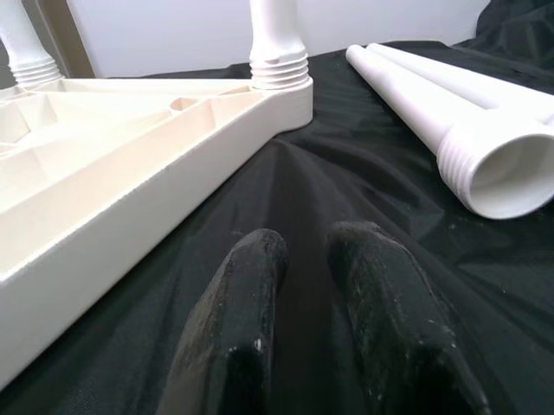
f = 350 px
3D dist the surface at (172, 206) to the surface at (44, 20): 58.5 cm
the surface at (196, 277) → the surface at (202, 109) length: 12.5 cm
the surface at (172, 206) distance from viewpoint: 14.2 cm
measured depth of the surface at (202, 109): 21.5 cm
farther target (the surface at (511, 217), the surface at (196, 277)): the surface at (511, 217)
the surface at (44, 20) observed depth: 54.0 cm
lens-to-surface at (539, 247) distance: 13.9 cm
